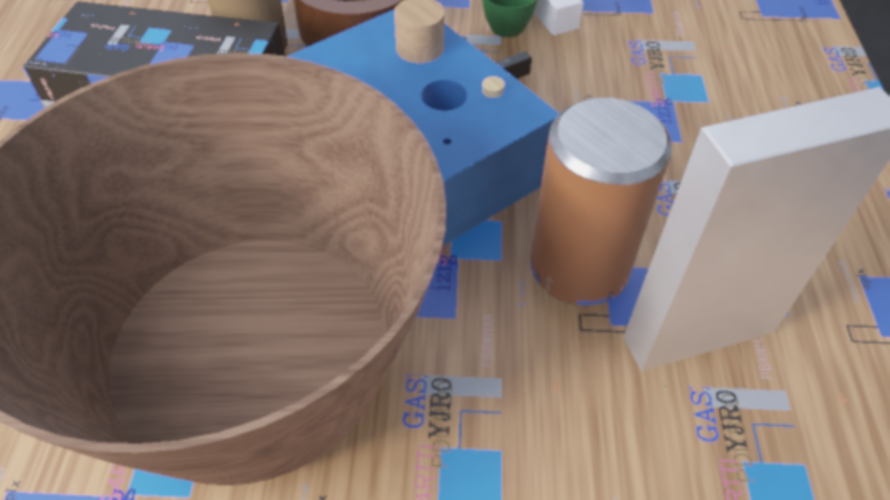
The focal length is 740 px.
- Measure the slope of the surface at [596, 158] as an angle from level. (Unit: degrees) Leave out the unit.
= 1
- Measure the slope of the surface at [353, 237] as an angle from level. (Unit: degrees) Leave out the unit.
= 74
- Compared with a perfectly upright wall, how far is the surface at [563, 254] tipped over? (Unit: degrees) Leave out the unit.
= 0
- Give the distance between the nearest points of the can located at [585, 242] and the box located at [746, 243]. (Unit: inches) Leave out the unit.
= 1
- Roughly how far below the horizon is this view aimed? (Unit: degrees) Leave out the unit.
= 52
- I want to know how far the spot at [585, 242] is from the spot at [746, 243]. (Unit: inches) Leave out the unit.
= 4
